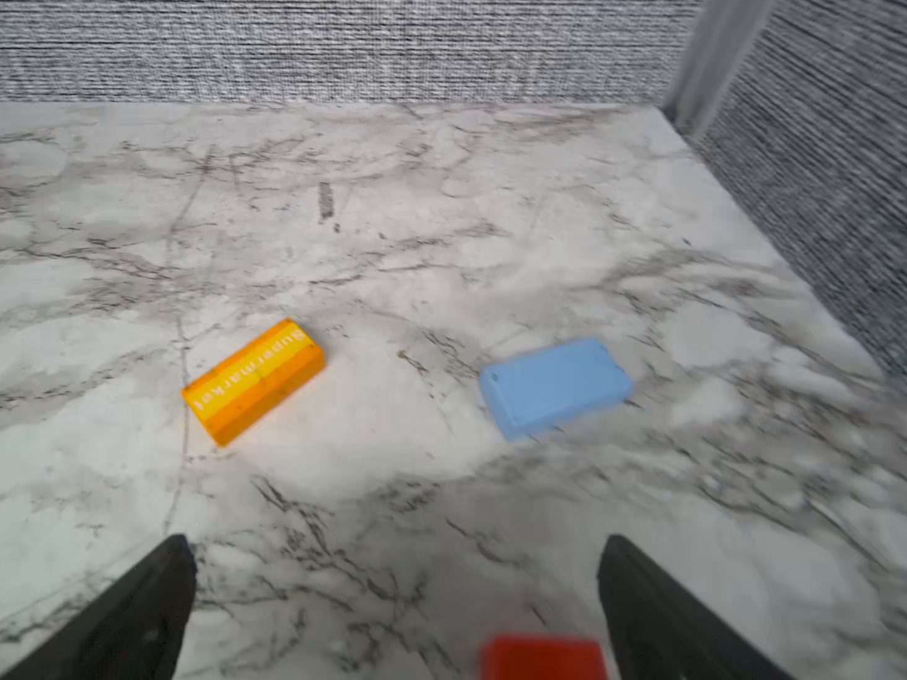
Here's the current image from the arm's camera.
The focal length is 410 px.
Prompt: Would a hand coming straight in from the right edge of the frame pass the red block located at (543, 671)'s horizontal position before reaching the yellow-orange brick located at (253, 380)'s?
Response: Yes

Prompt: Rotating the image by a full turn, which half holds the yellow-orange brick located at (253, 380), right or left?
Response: Left

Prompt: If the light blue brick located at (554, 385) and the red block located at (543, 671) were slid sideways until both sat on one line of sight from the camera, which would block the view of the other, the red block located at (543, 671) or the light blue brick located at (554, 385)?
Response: The red block

